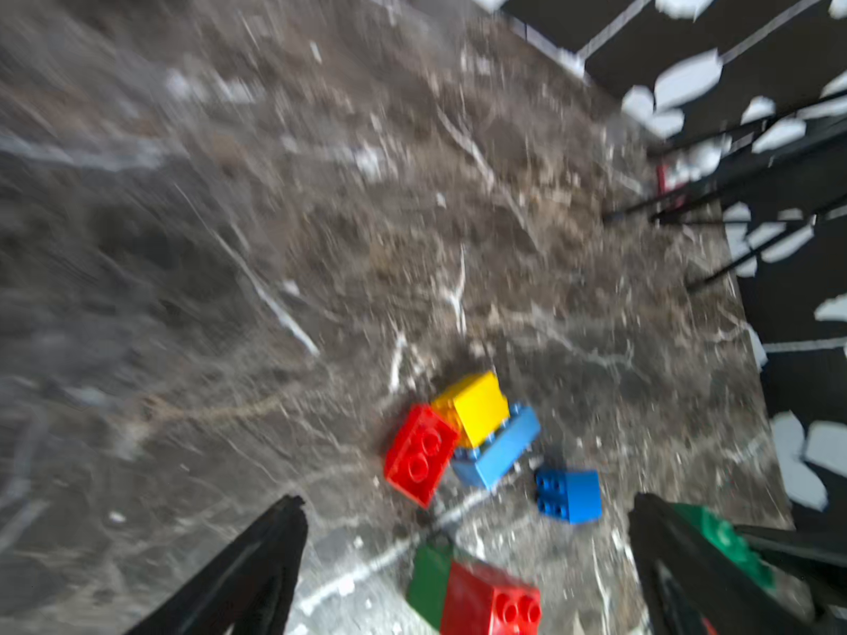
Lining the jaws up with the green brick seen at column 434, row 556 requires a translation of 0.017 metres left and 0.133 metres down.
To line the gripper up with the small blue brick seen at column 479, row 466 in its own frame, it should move 0.011 metres right and 0.103 metres down.
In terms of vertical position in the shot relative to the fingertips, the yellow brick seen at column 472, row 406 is further up.
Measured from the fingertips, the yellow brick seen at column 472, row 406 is 0.144 metres away.
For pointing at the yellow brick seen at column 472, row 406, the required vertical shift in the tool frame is down.
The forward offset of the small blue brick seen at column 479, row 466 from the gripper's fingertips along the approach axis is 0.101 metres.
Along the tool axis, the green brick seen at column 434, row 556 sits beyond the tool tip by 0.065 metres.
